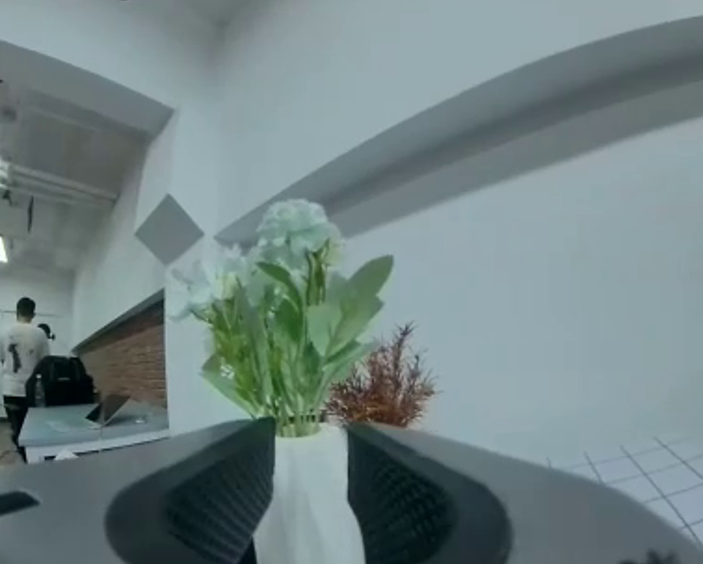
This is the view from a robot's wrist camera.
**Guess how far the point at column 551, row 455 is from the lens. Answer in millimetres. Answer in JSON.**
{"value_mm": 474}

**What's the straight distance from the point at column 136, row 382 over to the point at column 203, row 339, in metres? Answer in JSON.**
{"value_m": 1.519}

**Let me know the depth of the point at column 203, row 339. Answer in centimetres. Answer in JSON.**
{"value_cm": 85.5}

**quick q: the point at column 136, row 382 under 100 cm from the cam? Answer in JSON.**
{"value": false}

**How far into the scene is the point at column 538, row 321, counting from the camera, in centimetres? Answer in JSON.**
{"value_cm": 53.8}

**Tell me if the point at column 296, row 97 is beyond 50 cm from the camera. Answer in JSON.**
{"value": true}

